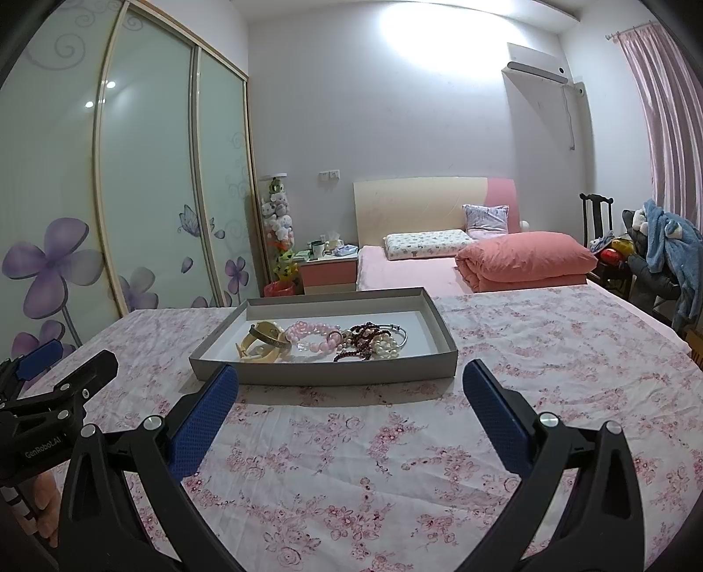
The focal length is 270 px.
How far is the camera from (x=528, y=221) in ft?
6.933

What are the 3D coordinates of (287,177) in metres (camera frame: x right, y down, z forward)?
(-0.553, -0.936, 2.166)

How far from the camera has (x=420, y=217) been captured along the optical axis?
2.133m

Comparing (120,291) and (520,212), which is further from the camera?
(520,212)

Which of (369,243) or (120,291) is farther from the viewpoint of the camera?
(369,243)

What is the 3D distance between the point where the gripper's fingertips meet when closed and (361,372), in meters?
0.154

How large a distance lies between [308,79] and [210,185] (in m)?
1.336

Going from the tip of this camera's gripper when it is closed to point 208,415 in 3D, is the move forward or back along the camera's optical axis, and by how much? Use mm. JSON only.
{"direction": "back", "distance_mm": 52}

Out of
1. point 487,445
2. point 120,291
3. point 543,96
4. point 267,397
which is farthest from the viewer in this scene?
point 543,96

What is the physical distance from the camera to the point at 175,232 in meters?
1.224

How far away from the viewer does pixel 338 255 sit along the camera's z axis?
207.5cm

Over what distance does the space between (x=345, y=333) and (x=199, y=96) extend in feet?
6.092

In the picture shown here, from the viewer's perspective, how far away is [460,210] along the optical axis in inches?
82.03

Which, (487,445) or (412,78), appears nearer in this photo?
(487,445)

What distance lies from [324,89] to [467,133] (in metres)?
1.300

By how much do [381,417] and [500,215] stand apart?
2.252 m

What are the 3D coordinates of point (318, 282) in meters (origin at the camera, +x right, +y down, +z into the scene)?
(-0.255, -0.024, 2.091)

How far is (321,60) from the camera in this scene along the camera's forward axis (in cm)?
180.1

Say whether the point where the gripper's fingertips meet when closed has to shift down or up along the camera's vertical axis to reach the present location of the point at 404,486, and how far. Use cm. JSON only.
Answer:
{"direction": "down", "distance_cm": 11.2}

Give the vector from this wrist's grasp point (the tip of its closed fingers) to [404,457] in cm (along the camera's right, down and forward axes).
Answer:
(4.1, 10.2, 5.5)

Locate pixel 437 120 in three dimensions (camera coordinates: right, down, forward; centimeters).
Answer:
(73.7, -141.1, 192.9)

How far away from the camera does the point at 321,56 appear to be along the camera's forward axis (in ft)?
5.854

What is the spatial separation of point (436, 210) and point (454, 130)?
762 mm

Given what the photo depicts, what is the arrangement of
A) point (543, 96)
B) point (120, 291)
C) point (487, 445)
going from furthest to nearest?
point (543, 96)
point (120, 291)
point (487, 445)

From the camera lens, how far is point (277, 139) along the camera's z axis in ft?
6.770

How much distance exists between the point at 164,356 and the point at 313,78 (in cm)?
246.5

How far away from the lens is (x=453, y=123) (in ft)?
6.303
